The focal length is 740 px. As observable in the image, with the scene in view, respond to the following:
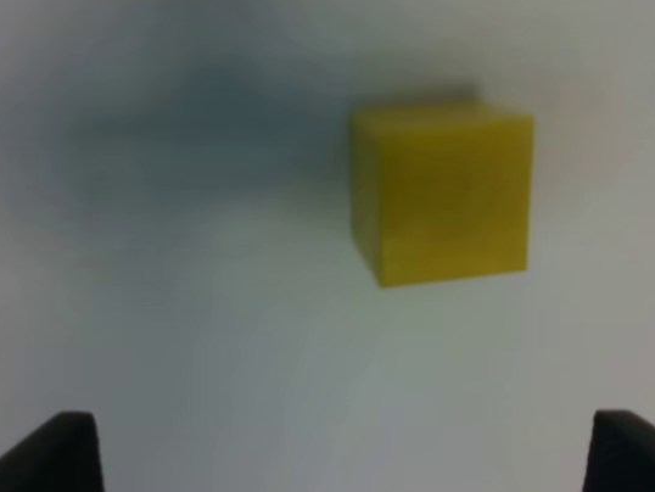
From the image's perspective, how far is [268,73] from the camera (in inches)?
8.14

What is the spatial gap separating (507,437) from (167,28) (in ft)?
0.570

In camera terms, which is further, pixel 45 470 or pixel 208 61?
pixel 208 61

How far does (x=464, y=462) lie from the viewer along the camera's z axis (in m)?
0.259

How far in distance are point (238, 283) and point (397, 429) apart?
0.076 m

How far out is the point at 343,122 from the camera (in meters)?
0.215

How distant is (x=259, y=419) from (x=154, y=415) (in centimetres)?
3.4

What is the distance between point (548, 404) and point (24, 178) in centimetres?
18.3

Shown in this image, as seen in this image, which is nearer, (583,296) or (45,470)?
(45,470)

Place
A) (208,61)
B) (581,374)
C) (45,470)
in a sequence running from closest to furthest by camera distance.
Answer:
(45,470)
(208,61)
(581,374)

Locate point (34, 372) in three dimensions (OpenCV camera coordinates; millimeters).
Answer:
(-88, 38, 224)

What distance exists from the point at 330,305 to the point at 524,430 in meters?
0.086

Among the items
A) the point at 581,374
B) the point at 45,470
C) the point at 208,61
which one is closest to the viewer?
the point at 45,470

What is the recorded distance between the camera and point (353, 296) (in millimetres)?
233

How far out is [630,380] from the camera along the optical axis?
25.9 centimetres

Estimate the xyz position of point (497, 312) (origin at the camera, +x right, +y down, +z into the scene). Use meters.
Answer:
(0.056, 0.022, 0.242)

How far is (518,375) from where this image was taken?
0.823ft

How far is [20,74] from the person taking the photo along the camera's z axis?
0.197m

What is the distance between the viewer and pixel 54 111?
0.201 m

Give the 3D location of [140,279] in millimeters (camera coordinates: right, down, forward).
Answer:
(-56, 10, 221)

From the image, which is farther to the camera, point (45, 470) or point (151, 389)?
point (151, 389)

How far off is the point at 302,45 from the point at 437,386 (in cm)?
11.9

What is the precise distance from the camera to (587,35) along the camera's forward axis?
0.216 metres
